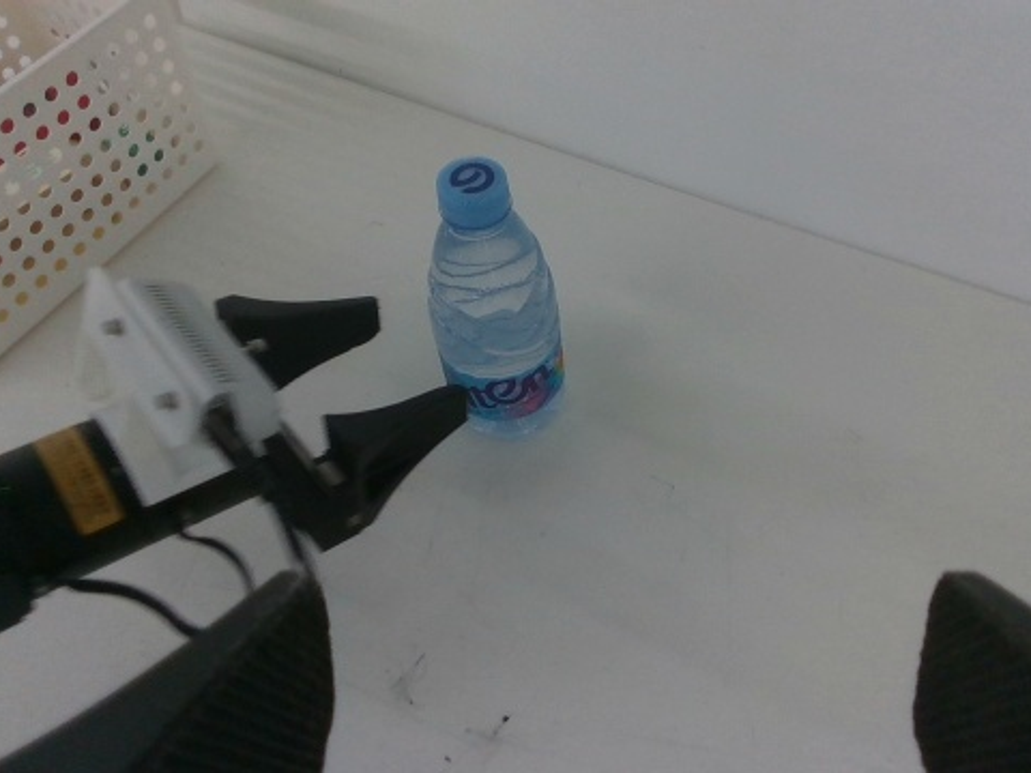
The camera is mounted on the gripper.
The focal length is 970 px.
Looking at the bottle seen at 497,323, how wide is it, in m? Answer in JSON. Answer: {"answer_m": 0.064}
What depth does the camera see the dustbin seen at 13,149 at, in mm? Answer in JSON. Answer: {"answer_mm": 533}
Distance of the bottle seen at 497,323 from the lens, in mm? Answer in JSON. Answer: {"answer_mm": 469}
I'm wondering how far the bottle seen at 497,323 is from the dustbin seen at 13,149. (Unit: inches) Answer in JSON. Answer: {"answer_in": 11.5}
